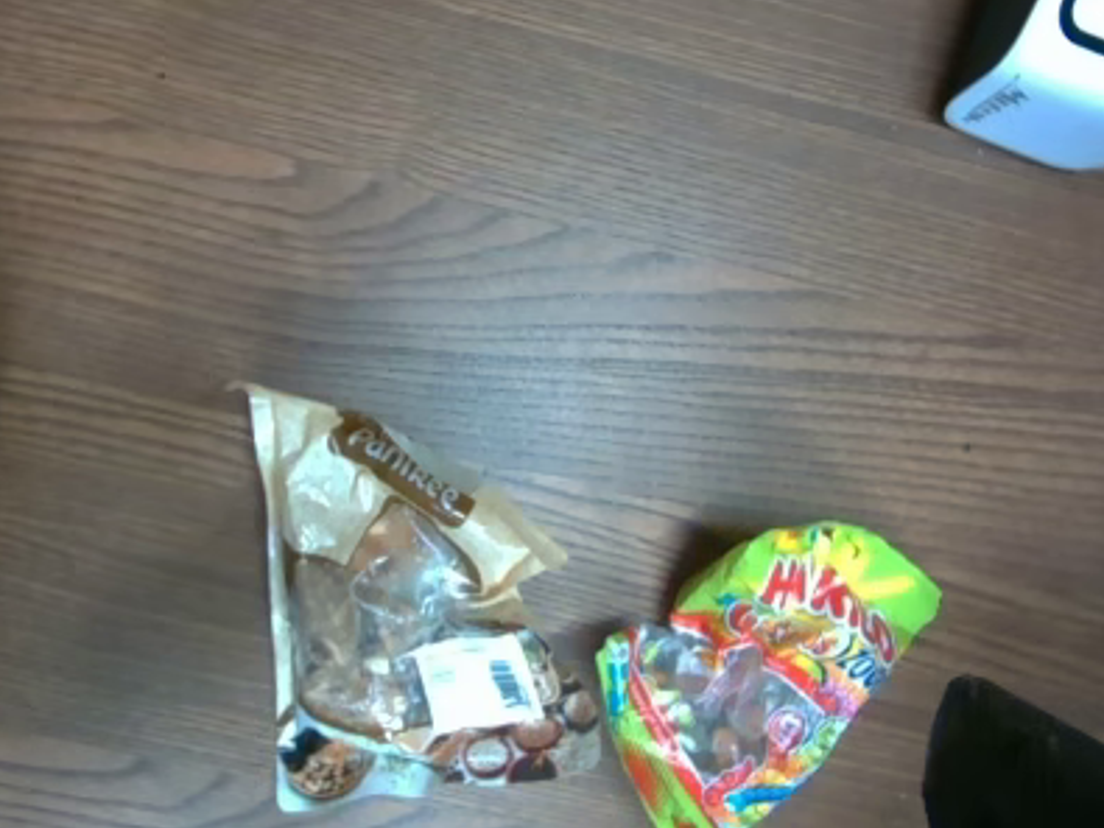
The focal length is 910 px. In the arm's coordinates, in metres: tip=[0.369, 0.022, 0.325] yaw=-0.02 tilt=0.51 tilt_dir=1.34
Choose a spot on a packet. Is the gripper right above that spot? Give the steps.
Packet: at (742, 683)
Going straight down, the gripper lands at: (350, 508)
Offset right in the image ≈ 0.174 m
Offset up in the image ≈ -0.075 m
Image right, in the arm's axes = (cos(yaw), sin(yaw)) = (cos(-0.02), sin(-0.02)) = (1.000, -0.020)
Image up, in the arm's axes = (-sin(yaw), cos(yaw)) = (0.020, 1.000)
Move = offset right × image right + offset up × image up = 0.174 × (1.000, -0.020) + (-0.075) × (0.020, 1.000) = (0.172, -0.078) m
Goal = tip + move = (0.369, 0.022) + (0.172, -0.078) = (0.541, -0.056) m
Length of the move = √(0.172² + (-0.078)²) = 0.189 m
Lined up (within 0.02 m)? 0.189 ≥ 0.02, so no
